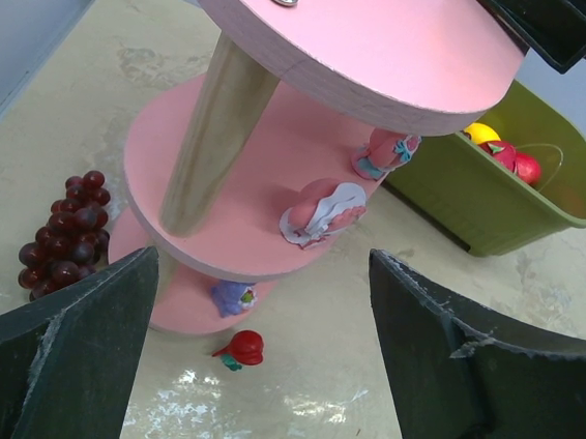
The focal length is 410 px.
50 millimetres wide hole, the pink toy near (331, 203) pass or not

yep

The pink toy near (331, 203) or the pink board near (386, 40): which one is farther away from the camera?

the pink toy

